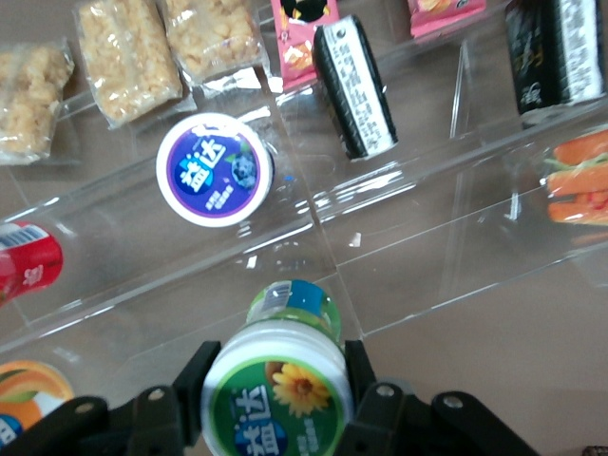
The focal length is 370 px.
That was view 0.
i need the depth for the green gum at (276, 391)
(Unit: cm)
12.0

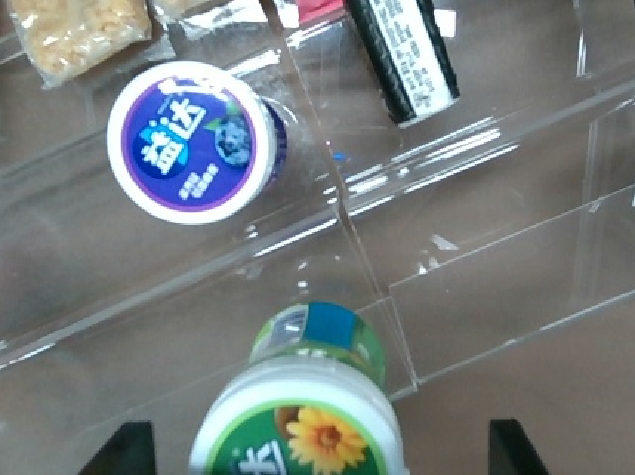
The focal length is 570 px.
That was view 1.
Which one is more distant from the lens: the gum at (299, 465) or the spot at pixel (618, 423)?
spot at pixel (618, 423)

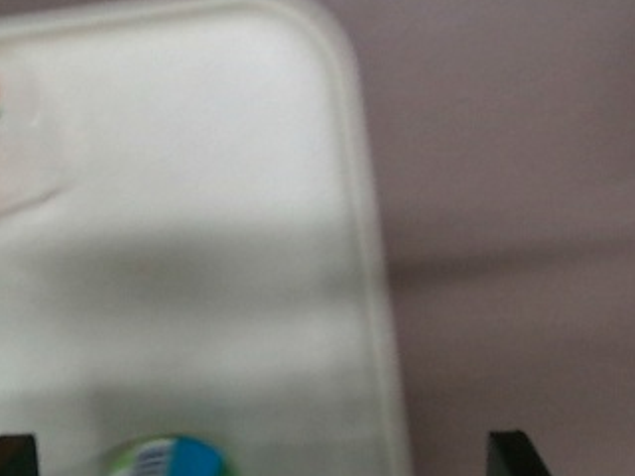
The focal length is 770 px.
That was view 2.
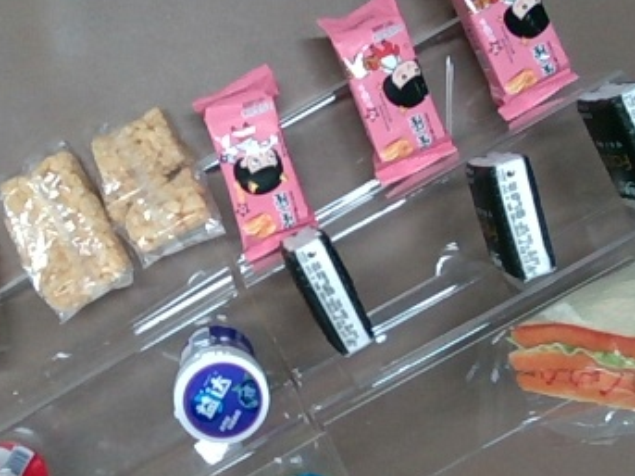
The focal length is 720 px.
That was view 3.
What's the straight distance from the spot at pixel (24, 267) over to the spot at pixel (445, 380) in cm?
34.6

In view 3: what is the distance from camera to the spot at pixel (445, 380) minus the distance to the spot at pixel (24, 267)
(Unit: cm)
9.0

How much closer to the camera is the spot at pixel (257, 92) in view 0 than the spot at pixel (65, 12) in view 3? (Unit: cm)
20.2

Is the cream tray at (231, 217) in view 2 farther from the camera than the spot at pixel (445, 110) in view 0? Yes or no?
no

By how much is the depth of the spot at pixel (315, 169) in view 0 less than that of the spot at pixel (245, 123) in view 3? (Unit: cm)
14.7

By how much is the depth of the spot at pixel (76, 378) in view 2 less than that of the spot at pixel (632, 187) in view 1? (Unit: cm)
7.2

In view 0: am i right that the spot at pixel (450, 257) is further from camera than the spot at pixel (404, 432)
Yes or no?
yes

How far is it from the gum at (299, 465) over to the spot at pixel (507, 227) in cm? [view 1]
25.9

